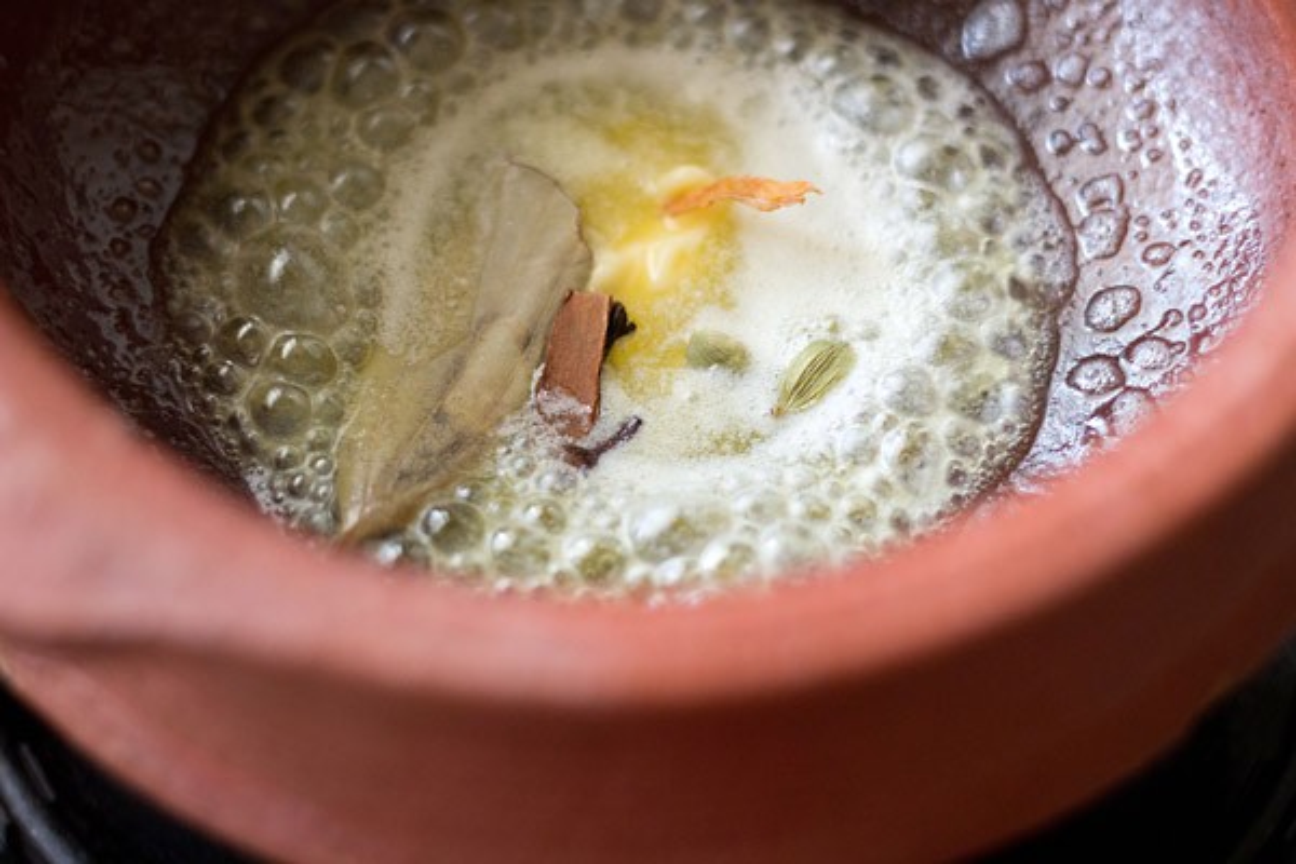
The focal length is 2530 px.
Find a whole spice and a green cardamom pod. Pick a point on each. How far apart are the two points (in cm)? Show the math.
Whole spice: pixel (463, 366), depth ≈ 38.7 cm
Green cardamom pod: pixel (813, 376), depth ≈ 38.9 cm
Offset in the image plane ≈ 5.4 cm
Depth offset = 38.9 - 38.7 = 0.2 cm
Total distance = sqrt(offset in the image plane^2 + depth offset^2) = sqrt(5.4^2 + 0.2^2) = 5.4 cm
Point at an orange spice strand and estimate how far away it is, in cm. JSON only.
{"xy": [744, 193], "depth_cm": 40.1}
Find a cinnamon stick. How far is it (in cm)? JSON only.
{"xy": [575, 363], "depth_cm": 38.7}
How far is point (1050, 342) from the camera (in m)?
0.396
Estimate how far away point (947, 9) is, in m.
0.424
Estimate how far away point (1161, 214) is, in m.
0.398
